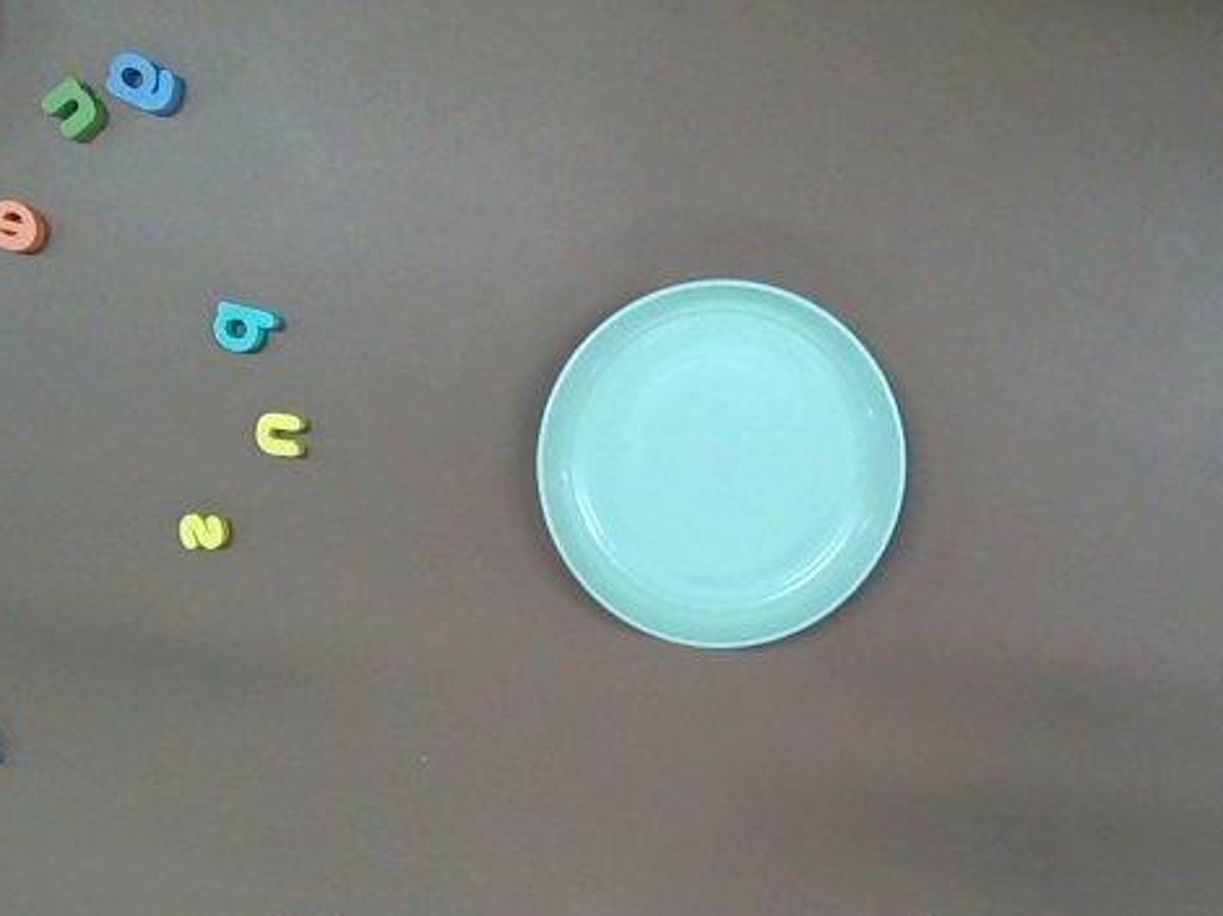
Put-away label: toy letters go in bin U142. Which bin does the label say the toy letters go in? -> Bin U142
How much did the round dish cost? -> The photo can't show what the dish cost, so I can't tell.
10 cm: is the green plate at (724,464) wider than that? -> Yep
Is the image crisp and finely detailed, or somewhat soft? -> The image is somewhat soft, with little fine detail.
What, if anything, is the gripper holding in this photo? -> Nothing visible
